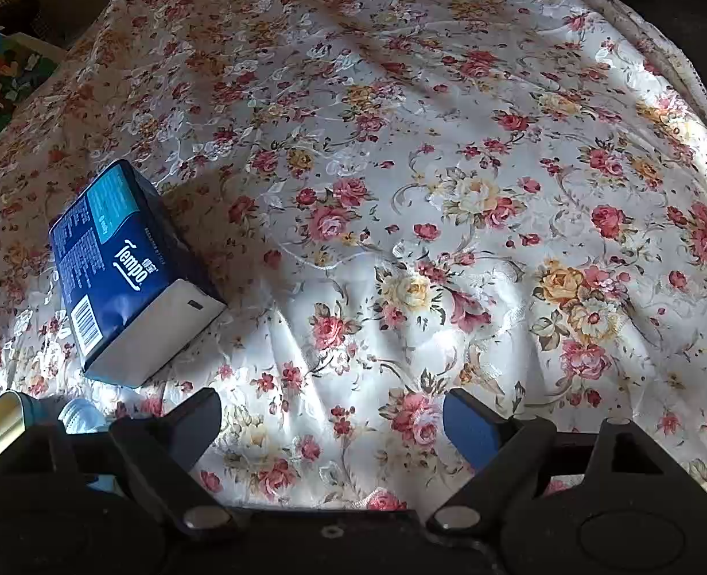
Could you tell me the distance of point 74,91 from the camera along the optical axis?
1.475 ft

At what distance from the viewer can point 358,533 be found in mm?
55

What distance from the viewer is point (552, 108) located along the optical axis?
0.947 ft

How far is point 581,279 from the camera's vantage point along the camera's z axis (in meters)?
0.21

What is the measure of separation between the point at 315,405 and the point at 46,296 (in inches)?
12.21

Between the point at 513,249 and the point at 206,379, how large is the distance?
0.675 feet

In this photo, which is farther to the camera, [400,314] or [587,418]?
[400,314]

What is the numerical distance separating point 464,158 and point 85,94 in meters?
0.49

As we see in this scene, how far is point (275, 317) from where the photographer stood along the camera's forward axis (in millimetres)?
265

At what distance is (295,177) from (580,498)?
297 millimetres

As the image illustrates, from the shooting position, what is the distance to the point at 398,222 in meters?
0.27

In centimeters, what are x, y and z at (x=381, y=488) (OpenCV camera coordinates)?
(1.4, 9.9, 19.6)

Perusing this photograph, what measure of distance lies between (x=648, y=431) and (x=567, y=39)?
377 millimetres

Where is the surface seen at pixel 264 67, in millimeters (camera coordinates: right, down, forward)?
(-97, -245, 427)

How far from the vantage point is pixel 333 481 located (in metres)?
0.21

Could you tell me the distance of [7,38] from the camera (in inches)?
22.89

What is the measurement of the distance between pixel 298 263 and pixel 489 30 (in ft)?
1.03

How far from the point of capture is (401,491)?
0.629 feet

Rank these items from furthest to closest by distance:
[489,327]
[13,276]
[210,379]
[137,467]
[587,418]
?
[13,276] → [210,379] → [489,327] → [587,418] → [137,467]

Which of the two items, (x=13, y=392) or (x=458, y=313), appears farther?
(x=13, y=392)

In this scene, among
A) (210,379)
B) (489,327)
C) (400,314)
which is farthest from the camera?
(210,379)

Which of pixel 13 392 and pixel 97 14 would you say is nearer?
pixel 13 392

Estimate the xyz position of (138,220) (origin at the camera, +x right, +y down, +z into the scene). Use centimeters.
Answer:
(-14.3, -4.5, 25.9)
